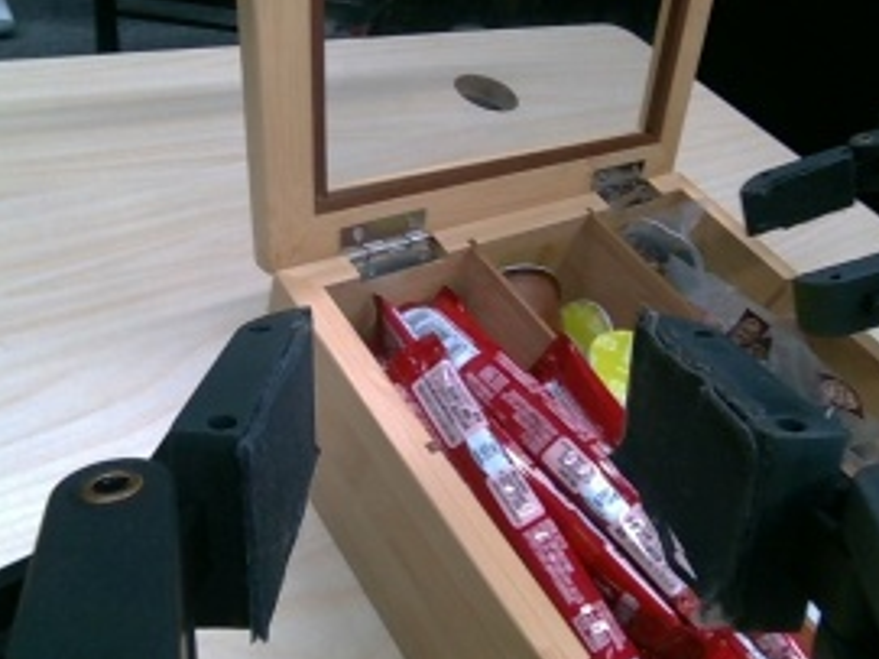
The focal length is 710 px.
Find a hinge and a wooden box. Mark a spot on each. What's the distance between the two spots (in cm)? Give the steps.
Hinge: at (387, 245), depth ≈ 25.9 cm
Wooden box: at (507, 209), depth ≈ 29.3 cm
Difference across the image ≈ 5.2 cm
Depth difference = 29.3 - 25.9 = 3.4 cm
Distance = sqrt(difference across the image^2 + depth difference^2) = sqrt(5.2^2 + 3.4^2) = 6.2 cm
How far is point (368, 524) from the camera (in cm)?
23.0
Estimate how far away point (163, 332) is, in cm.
29.8
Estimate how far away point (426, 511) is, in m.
0.197
